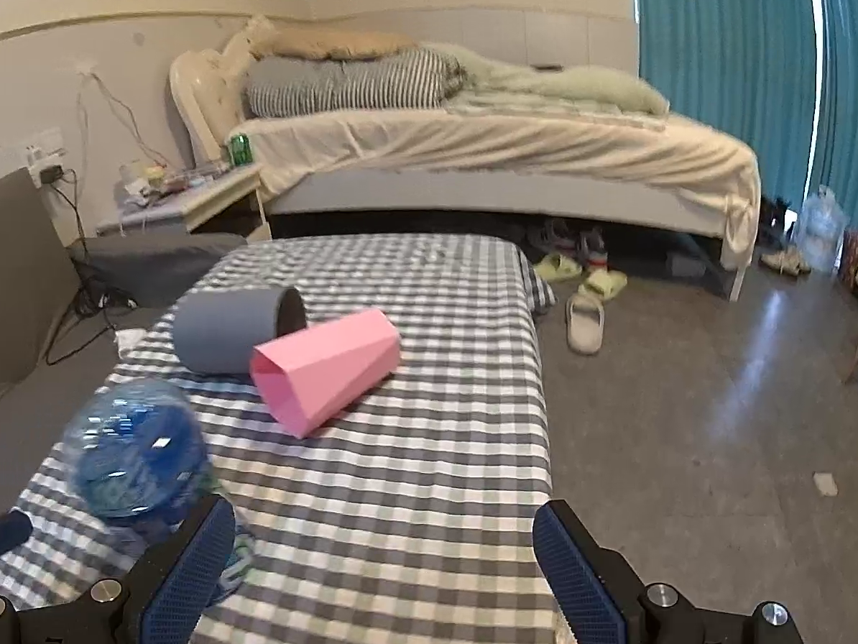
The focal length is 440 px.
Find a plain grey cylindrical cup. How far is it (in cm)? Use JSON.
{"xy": [220, 328], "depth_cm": 32.5}
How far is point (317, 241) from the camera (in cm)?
59.3
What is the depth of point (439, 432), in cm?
29.6
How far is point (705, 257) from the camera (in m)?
1.453
